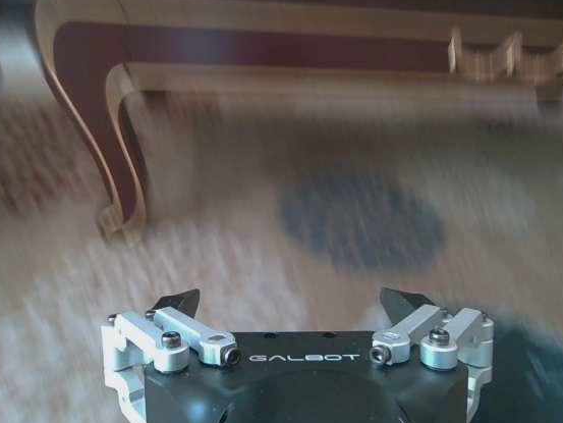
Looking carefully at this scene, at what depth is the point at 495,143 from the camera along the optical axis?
137.0 cm

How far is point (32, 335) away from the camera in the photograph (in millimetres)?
616

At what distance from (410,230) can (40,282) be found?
2.506ft

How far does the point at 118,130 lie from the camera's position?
0.654 m

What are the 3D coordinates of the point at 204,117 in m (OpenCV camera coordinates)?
(-0.247, -0.299, 1.270)

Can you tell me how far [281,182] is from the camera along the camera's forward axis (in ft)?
3.388

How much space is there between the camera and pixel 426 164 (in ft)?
3.869

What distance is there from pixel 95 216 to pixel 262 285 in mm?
411

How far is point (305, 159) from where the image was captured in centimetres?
113.2

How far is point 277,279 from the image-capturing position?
2.487 feet

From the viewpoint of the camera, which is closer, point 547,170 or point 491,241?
point 491,241

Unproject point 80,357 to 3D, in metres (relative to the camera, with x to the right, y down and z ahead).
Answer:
(-0.299, 0.217, 0.591)

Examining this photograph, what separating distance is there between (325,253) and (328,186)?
25.7 cm

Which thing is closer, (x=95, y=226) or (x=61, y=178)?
(x=95, y=226)

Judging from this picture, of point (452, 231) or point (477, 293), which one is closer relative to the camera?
point (477, 293)

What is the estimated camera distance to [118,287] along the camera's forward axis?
0.710 metres

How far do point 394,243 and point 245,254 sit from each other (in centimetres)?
32.6

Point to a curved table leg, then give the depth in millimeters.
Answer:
(122, 174), 708 millimeters
